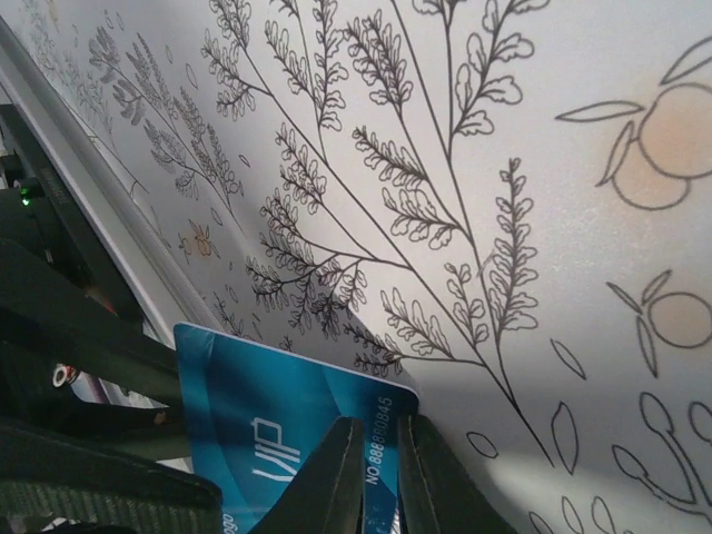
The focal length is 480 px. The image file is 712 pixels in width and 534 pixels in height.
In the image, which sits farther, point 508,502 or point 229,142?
point 229,142

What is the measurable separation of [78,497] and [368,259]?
0.067m

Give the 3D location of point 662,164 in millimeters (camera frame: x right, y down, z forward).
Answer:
(33, -11, 49)

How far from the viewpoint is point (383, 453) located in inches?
3.93

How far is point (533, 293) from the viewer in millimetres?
65

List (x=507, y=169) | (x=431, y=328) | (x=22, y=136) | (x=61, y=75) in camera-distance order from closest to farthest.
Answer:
1. (x=507, y=169)
2. (x=431, y=328)
3. (x=61, y=75)
4. (x=22, y=136)

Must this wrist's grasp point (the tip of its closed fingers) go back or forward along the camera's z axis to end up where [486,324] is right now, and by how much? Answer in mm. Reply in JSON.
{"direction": "back", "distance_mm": 21}

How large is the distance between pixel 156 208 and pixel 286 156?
0.092m

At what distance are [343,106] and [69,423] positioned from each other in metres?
0.119

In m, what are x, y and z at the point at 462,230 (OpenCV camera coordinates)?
(0.016, -0.005, 0.072)

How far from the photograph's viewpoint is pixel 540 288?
6.4 cm

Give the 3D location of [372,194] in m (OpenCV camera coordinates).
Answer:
(0.003, -0.013, 0.085)

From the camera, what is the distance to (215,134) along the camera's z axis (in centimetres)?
12.4

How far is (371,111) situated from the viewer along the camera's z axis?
0.079 m

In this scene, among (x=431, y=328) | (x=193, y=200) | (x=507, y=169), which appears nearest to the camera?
(x=507, y=169)

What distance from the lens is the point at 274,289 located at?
12.3 centimetres

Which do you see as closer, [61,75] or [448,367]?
[448,367]

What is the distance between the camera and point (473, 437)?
8.3 cm

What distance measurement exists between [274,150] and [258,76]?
16 millimetres

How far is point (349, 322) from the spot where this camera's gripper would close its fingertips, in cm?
2.5

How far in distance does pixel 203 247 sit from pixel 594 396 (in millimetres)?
122

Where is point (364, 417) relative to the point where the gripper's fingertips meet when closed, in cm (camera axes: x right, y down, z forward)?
(-0.5, -0.4, 0.3)

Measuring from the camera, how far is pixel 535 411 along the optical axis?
7.1 centimetres

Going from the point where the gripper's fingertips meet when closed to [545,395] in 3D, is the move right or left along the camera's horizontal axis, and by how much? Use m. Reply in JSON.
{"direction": "right", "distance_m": 0.021}

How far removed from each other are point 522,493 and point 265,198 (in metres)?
0.081

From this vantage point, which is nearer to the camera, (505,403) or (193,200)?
(505,403)

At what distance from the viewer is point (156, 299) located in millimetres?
197
